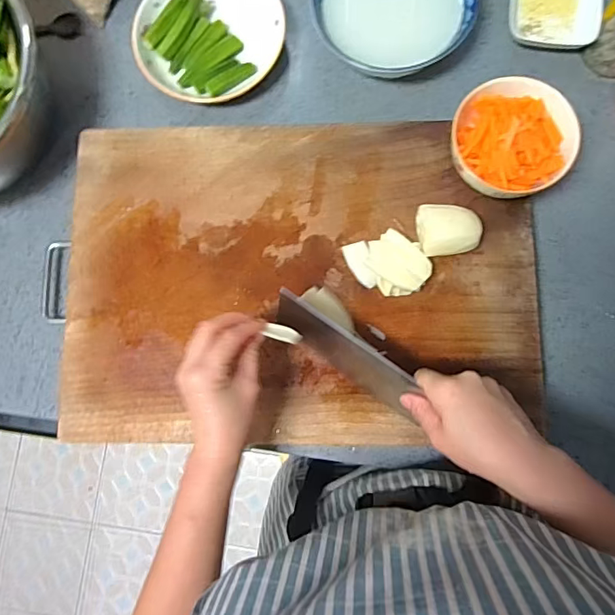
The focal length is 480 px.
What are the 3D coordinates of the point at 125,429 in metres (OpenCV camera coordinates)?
(-0.187, 0.126, 0.494)

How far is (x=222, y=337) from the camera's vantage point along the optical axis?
0.40 metres

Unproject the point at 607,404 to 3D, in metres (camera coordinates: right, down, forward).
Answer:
(0.315, 0.102, 0.503)

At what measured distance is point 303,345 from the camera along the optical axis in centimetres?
50.1

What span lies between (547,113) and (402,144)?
0.14m

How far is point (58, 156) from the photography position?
0.58 m

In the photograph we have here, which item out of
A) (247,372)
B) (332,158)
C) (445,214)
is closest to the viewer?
(247,372)

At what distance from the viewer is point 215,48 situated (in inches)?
22.07

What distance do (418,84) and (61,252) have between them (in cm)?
45.5

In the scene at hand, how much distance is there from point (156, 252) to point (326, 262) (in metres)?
0.18

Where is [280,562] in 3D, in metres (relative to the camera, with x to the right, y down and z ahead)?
(-0.018, 0.165, 0.310)

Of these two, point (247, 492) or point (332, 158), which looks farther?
point (247, 492)

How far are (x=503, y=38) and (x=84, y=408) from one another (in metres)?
0.63

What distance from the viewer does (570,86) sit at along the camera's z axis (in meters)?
0.55

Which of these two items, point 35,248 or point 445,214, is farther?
point 35,248

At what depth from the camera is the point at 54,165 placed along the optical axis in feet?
1.89

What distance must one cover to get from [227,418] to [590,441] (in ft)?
1.25

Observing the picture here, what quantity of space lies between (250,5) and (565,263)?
46.8 cm

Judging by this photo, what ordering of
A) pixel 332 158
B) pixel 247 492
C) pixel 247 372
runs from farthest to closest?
pixel 247 492 → pixel 332 158 → pixel 247 372

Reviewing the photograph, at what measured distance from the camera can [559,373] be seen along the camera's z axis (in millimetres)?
509

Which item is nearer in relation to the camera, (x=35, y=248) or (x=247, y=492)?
(x=35, y=248)

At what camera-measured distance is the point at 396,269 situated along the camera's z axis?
48.6 cm

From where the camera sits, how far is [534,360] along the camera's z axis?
0.49 m
